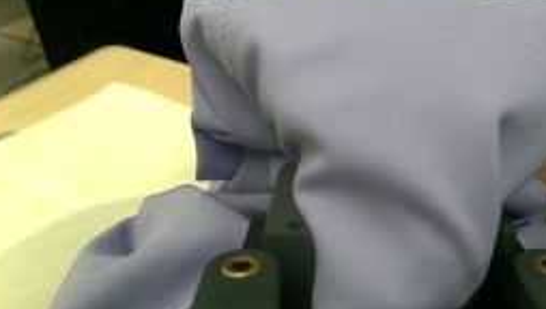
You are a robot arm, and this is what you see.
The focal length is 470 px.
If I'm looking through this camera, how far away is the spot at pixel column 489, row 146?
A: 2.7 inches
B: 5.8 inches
A
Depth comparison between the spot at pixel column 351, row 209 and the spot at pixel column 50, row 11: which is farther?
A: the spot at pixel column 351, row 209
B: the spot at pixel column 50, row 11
B
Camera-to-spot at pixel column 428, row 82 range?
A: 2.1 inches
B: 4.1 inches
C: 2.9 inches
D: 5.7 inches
C
